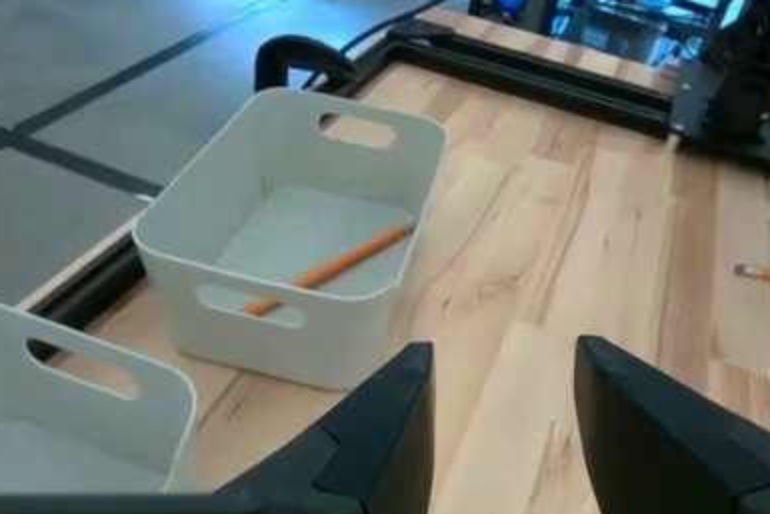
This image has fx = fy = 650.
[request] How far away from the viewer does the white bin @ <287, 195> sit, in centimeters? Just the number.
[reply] 49.7
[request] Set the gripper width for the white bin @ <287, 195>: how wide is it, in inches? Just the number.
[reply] 6.6
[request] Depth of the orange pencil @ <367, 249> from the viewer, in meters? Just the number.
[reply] 0.452
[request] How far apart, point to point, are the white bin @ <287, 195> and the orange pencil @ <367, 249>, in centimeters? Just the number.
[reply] 9.0
